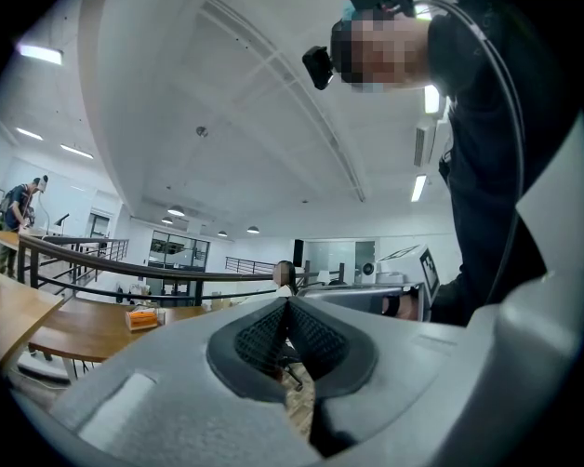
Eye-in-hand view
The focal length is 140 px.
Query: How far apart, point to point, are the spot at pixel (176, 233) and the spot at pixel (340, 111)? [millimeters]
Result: around 8397 mm
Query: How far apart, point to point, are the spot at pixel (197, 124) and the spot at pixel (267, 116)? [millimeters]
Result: around 1486 mm
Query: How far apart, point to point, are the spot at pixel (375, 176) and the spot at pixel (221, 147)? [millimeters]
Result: around 4047 mm
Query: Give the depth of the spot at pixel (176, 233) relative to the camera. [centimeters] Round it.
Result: around 615 cm
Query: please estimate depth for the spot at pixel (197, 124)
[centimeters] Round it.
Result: around 209 cm
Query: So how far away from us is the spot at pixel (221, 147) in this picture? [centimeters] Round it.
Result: around 287 cm
